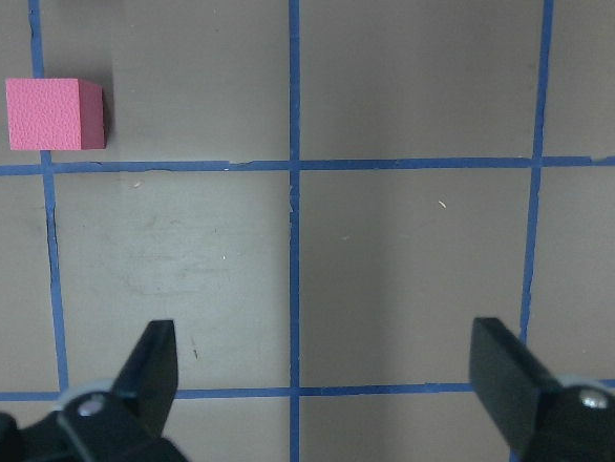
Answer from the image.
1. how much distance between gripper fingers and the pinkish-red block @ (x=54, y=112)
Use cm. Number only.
34.5
